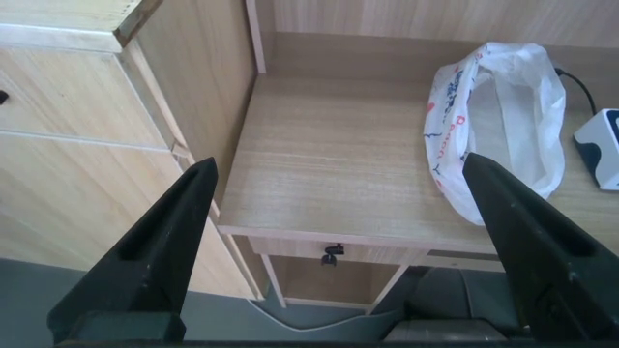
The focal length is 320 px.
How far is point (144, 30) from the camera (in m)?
0.280
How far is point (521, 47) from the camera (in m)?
0.537
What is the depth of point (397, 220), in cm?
43.8
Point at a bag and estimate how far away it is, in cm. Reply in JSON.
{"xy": [497, 95], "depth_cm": 56.5}
